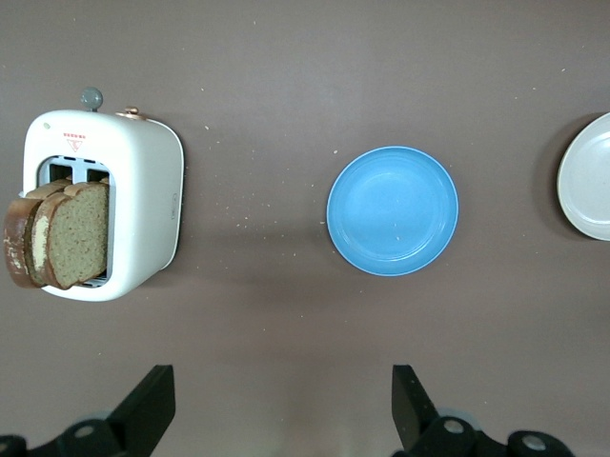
Q: which way from the gripper is the blue plate at (x=393, y=200) in the image, left or right?
A: right
Q: left or right: which way should the toaster move to be centred horizontally in the shot?
A: right
Q: Which way in the image, up or down, should the robot move the slice to put it at the toaster?
A: up
Q: Is the slice to the right of the blue plate at (x=393, y=200) or to the left of it, in the image?
A: left
Q: With the slice as the destination, does the blue plate at (x=393, y=200) travel closer to the camera or farther from the camera?
A: closer
